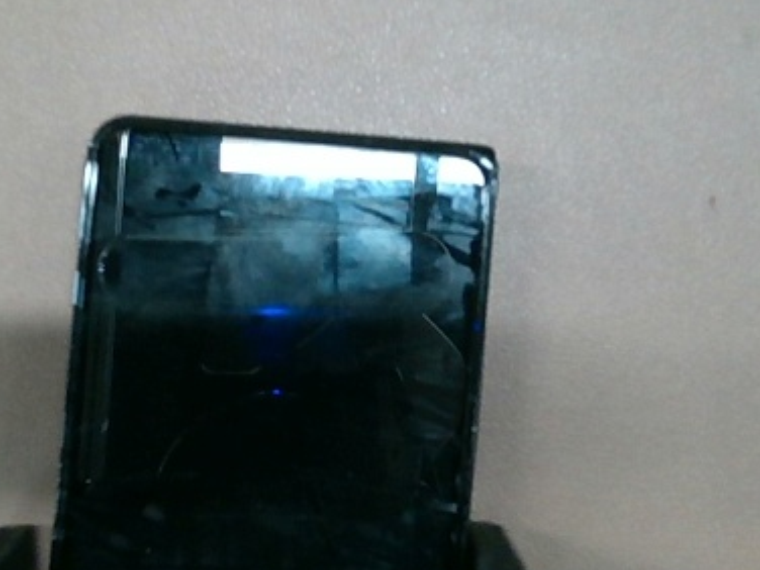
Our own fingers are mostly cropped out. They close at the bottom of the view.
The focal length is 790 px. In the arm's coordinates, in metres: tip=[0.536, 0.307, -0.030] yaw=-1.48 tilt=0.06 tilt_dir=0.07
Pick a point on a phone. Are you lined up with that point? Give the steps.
Phone: at (275, 403)
Spot straight below the gripper: (248, 545)
Gap right in the picture ≈ 0.007 m
Gap up in the picture ≈ 0.037 m
Picture right, in the arm's axes = (cos(yaw), sin(yaw)) = (cos(-1.48), sin(-1.48)) = (0.091, -0.996)
Picture up, in the arm's axes = (-sin(yaw), cos(yaw)) = (0.996, 0.091)
Move = gap right × picture right + gap up × picture up = 0.007 × (0.091, -0.996) + 0.037 × (0.996, 0.091) = (0.037, -0.004) m
New position = tip + move = (0.536, 0.307) + (0.037, -0.004) = (0.573, 0.303) m
Distance to move = √(0.037² + (-0.004)²) = 0.037 m
Lined up (within 0.02 m)? 0.037 ≥ 0.02, so no
